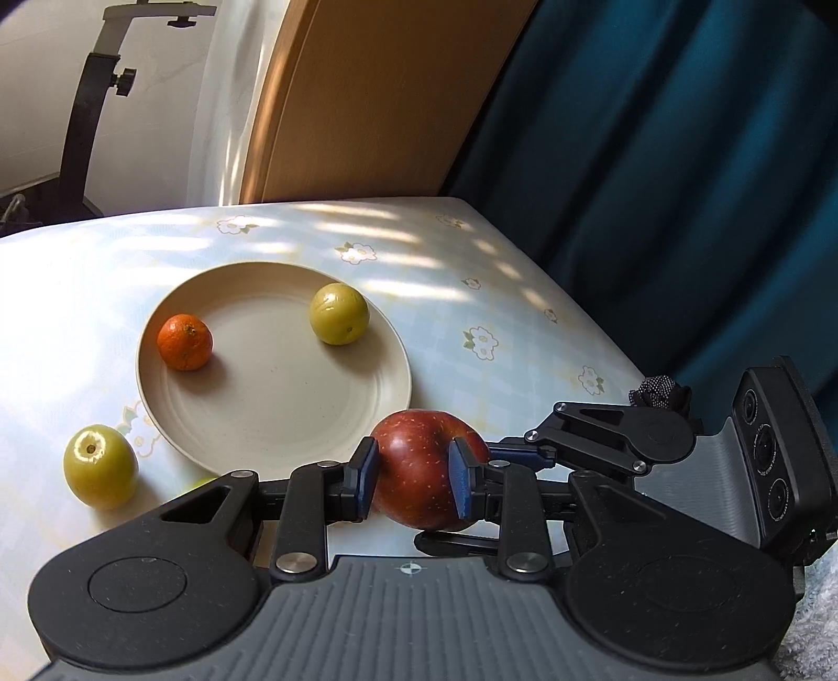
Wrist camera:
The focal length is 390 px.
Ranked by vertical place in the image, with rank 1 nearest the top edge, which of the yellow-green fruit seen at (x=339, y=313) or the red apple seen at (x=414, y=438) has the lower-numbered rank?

the yellow-green fruit

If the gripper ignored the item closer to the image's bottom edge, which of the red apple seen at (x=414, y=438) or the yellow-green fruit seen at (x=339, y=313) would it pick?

the yellow-green fruit

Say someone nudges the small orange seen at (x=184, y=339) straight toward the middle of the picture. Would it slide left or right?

right

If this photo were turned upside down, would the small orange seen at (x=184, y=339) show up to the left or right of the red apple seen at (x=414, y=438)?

right

